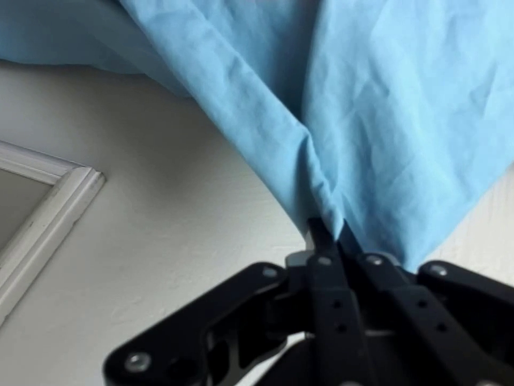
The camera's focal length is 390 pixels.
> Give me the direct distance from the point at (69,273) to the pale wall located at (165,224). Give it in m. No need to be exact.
0.08
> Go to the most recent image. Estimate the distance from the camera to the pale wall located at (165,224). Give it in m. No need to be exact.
0.33
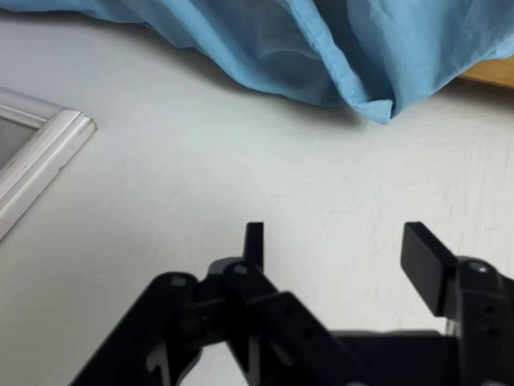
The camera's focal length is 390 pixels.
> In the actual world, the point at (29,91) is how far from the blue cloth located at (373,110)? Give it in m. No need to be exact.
0.32
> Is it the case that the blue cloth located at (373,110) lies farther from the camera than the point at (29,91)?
Nope
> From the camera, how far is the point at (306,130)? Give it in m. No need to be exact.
0.33
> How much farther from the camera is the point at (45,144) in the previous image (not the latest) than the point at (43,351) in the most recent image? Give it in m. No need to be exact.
0.15
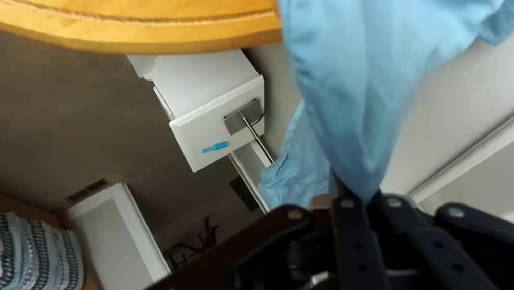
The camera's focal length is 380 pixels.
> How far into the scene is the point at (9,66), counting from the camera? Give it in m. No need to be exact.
1.42
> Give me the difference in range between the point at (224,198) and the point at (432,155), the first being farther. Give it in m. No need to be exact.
3.10
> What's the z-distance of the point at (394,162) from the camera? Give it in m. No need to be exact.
0.84
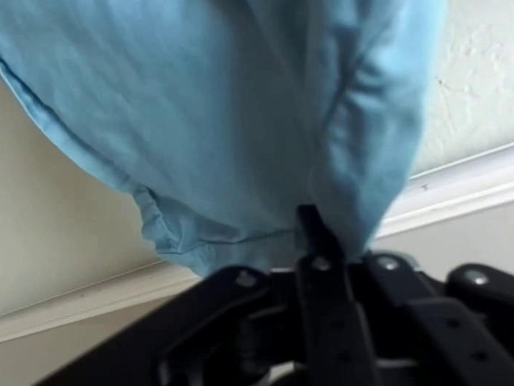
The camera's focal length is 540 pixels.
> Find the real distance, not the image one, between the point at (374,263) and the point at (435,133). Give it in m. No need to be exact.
0.19
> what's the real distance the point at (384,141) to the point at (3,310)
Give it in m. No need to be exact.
0.50
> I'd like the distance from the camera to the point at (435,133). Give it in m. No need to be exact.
0.30
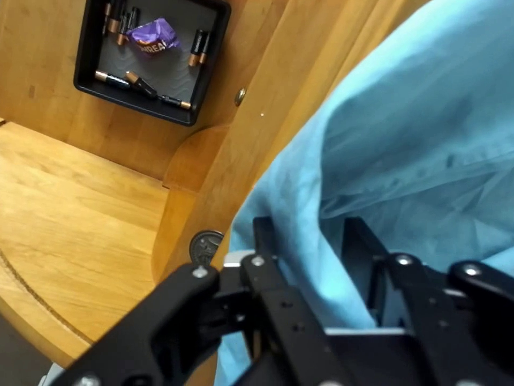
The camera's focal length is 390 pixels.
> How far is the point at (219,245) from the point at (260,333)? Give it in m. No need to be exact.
0.14
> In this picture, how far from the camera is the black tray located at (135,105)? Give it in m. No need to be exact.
0.56
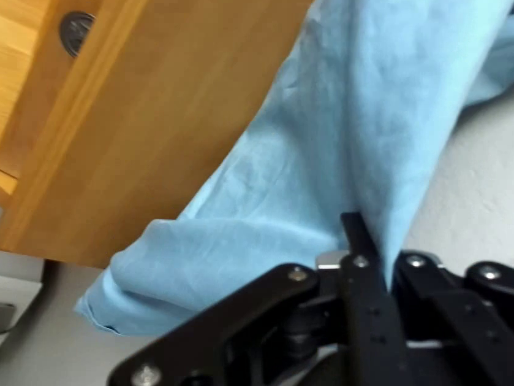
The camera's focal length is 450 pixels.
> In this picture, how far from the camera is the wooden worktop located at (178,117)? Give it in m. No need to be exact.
0.30
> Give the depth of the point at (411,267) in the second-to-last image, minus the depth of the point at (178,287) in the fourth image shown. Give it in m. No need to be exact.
-0.26
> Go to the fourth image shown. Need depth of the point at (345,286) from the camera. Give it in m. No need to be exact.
0.12
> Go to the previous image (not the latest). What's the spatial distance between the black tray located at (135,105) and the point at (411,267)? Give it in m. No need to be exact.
0.51
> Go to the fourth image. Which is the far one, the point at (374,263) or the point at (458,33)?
point at (458,33)
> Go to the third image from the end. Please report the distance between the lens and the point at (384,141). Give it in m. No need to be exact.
0.14
